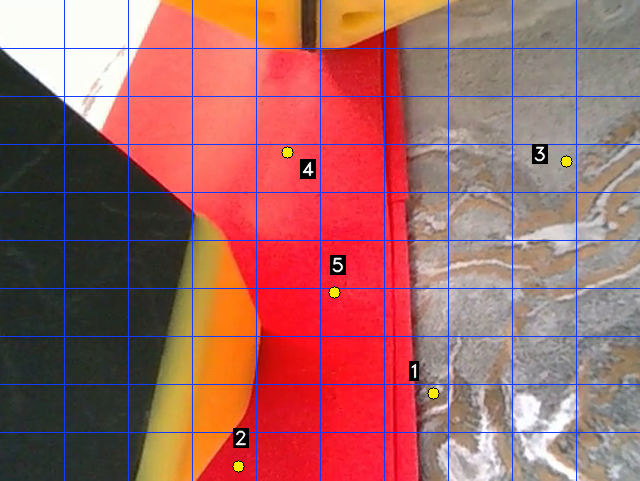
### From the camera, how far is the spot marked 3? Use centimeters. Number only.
7.0

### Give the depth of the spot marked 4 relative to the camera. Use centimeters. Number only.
9.5

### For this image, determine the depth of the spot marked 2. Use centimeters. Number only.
9.6

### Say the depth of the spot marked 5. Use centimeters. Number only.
8.8

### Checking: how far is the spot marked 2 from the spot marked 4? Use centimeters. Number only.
5.2

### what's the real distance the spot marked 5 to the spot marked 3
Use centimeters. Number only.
3.7

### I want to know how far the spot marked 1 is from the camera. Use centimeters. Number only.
7.9

